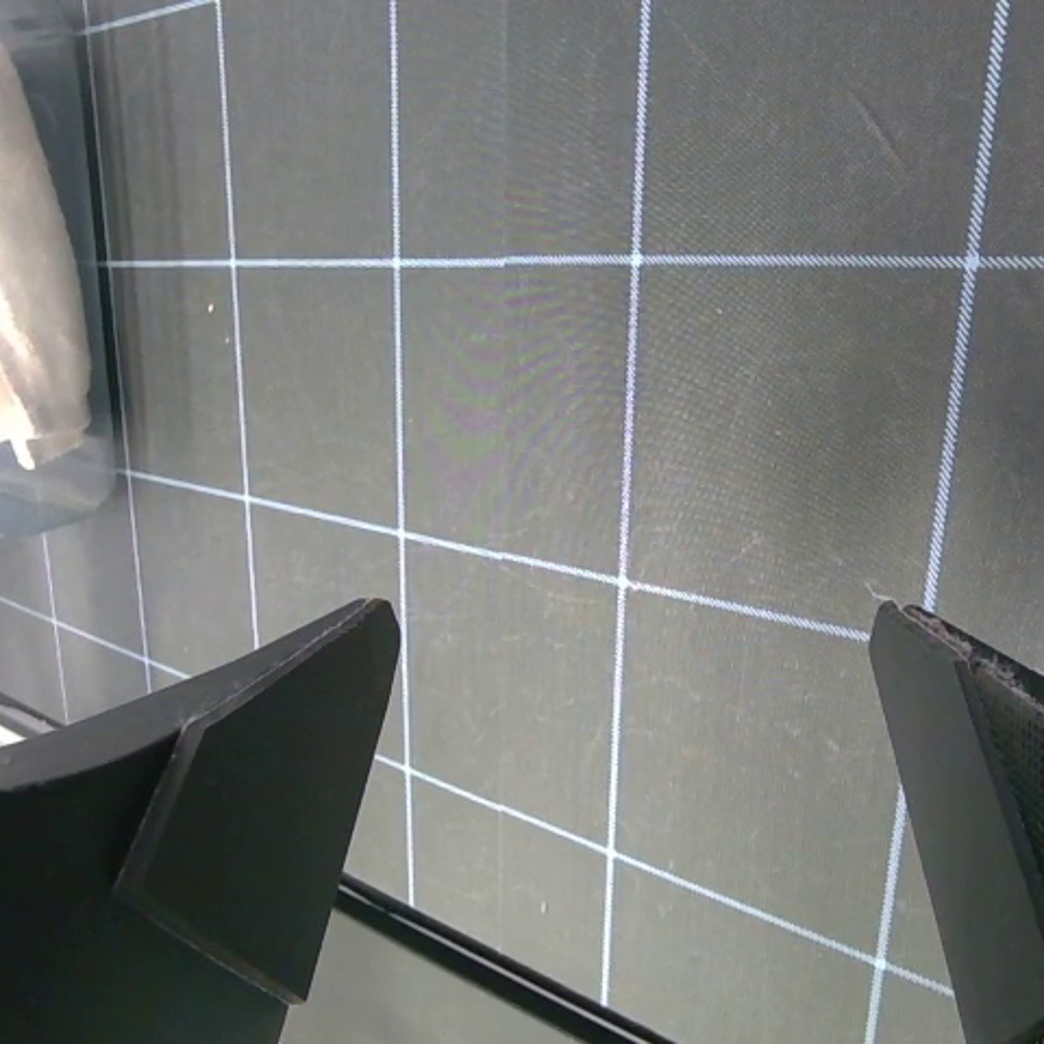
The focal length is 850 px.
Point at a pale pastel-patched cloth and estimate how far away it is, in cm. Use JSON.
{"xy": [18, 342], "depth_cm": 39.3}
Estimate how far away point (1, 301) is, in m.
0.38
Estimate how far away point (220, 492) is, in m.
0.42
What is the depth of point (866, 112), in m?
0.23
